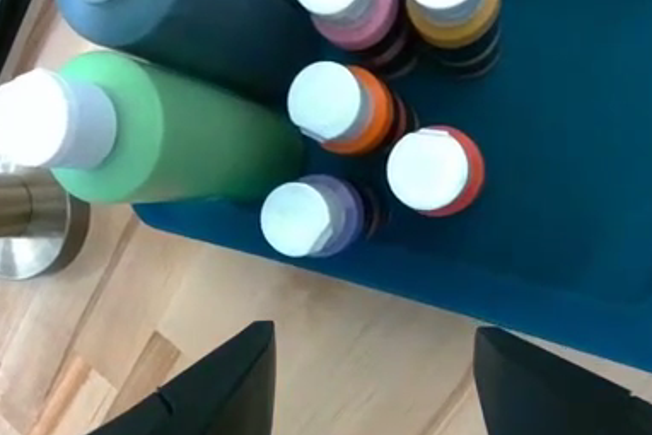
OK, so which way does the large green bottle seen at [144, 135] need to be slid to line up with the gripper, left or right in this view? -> right
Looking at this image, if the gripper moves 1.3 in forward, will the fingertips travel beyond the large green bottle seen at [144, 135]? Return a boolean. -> false
